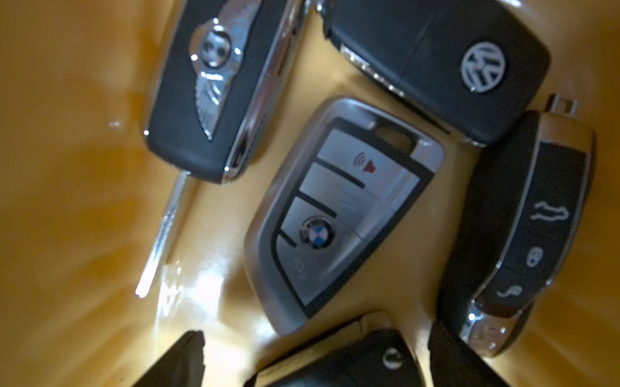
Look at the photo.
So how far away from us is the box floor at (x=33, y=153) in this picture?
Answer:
~5.9 cm.
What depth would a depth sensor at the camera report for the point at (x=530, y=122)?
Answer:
~8.2 cm.
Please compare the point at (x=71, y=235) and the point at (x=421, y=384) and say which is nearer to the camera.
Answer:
The point at (x=71, y=235).
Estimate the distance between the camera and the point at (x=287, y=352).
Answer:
~11.0 cm.
